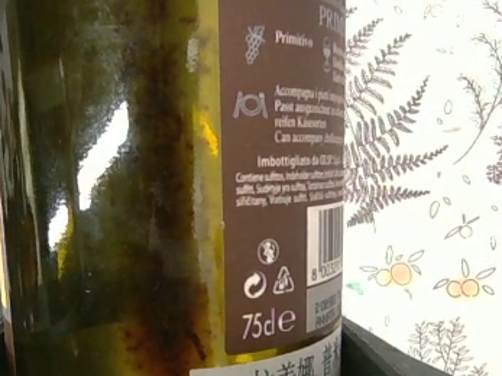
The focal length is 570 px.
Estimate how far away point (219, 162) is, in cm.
9.0
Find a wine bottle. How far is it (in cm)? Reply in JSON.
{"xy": [164, 38], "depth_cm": 8.6}
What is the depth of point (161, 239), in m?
0.090
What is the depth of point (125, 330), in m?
0.092
